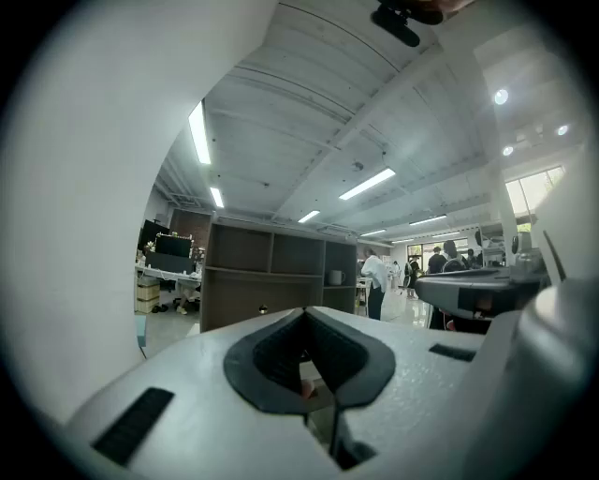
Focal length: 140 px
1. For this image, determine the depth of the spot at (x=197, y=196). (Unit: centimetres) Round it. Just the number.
371
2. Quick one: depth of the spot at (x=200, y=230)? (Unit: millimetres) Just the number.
3998
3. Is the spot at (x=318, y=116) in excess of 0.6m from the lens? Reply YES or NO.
YES
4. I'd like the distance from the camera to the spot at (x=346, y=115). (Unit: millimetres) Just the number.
1432
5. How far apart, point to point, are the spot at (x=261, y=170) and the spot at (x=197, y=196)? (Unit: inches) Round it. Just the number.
103
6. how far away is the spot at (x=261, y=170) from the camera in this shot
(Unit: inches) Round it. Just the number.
106
